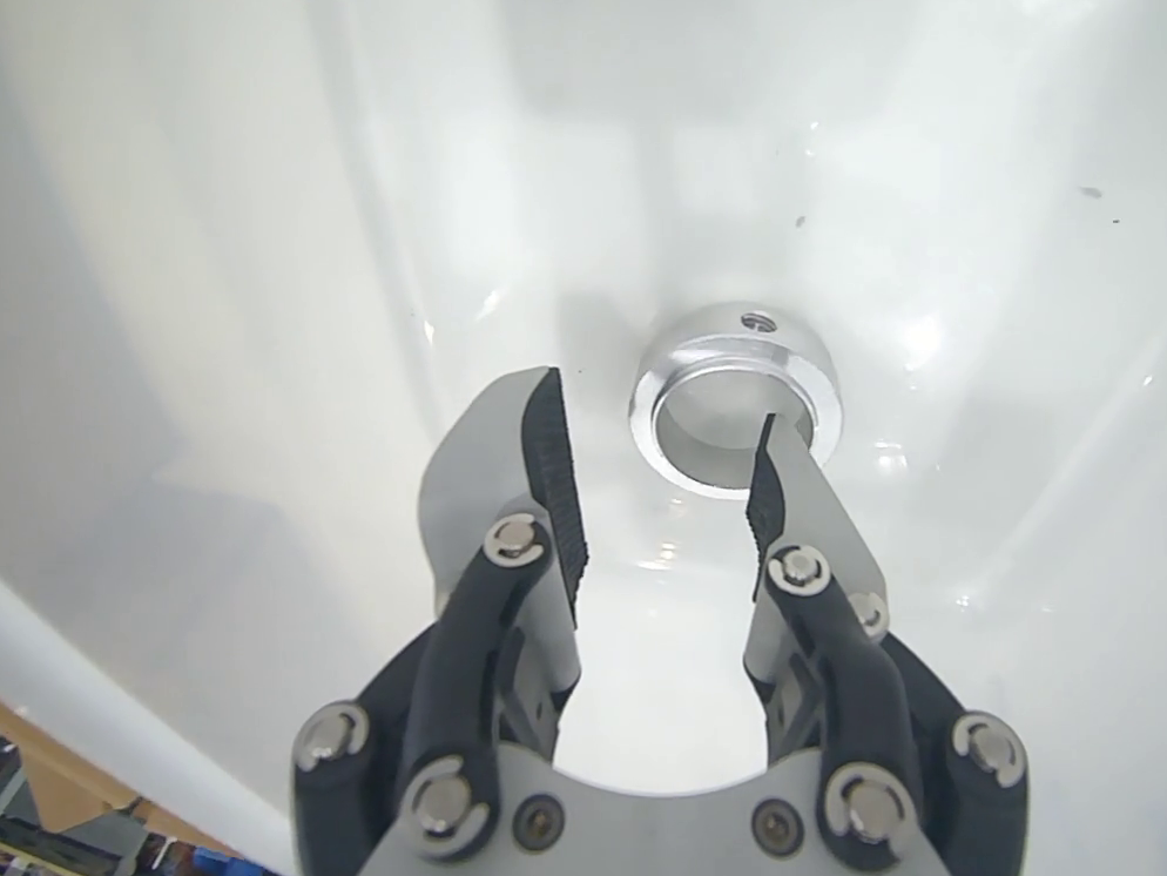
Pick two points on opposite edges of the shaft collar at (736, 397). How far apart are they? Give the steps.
Real span ~ 5.0 cm
Edges: (635, 443), (829, 356)
Span in the image = sqrt((829 - 635)**2 + (443 - 356)**2) = 213 px
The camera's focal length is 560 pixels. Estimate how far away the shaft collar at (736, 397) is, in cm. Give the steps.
Depth = focal length * real span / span in the image = 560 * 5.0 / 213 = 13.1 cm
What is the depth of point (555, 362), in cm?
14.4
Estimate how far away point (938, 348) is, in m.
0.127
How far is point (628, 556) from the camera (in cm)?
19.1
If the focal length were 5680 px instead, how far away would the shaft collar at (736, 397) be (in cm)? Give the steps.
Depth = focal length * real span / span in the image = 5680 * 5.0 / 213 = 133.3 cm
